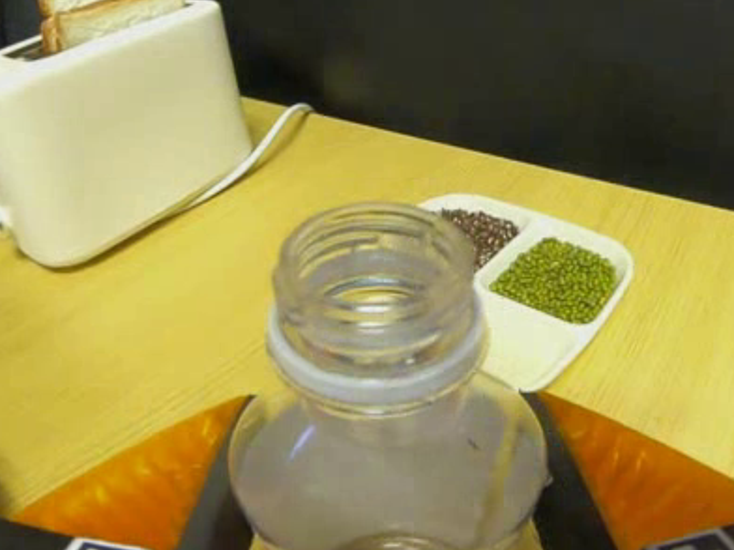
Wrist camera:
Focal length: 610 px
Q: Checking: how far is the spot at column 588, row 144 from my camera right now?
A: 490 millimetres
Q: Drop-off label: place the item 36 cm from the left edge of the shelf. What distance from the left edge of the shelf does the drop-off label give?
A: 36 cm
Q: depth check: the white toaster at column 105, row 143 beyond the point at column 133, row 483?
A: yes
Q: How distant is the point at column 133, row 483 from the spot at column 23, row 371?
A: 280 millimetres
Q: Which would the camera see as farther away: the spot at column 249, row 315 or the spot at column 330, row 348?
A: the spot at column 249, row 315
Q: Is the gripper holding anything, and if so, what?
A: It appears to be holding a clear bottle with no cap between its orange fingers.
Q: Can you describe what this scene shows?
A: A clear, open-topped bottle is in the foreground, between two orange pieces at the bottom of the view. Behind it, a white divided tray holding dark beans and green beans sits on a light wooden surface. A white toaster with bread in it stands at the upper left, against a dark background.
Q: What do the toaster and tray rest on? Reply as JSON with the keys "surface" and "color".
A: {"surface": "wooden tabletop", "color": "light yellowish brown"}
